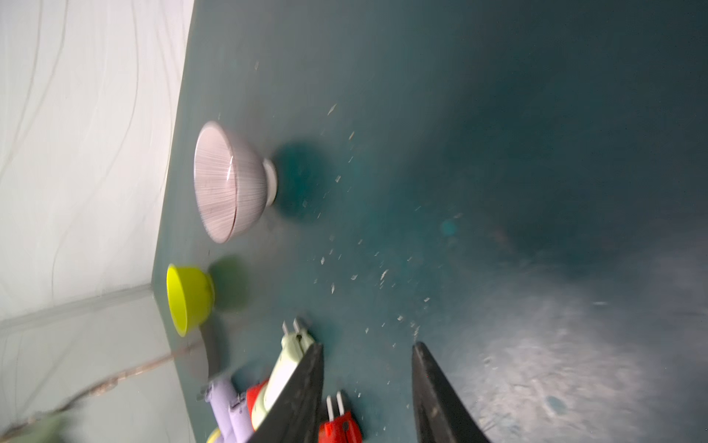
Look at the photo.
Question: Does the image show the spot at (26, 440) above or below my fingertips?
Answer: below

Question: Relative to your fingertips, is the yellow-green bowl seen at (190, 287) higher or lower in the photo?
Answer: higher

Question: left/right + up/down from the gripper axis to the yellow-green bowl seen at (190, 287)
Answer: 0.293 m to the left, then 0.198 m down

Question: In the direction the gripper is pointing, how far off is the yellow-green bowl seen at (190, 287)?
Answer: 0.258 m

